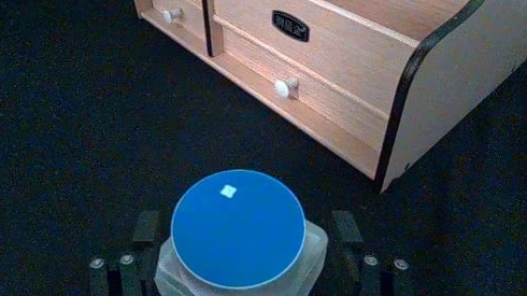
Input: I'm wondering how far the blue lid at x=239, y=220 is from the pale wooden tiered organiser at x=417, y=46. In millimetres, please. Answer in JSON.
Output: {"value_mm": 108}
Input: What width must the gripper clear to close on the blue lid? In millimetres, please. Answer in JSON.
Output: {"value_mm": 52}
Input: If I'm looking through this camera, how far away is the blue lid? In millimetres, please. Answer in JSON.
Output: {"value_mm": 168}
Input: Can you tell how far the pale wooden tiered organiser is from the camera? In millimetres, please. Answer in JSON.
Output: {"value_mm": 186}
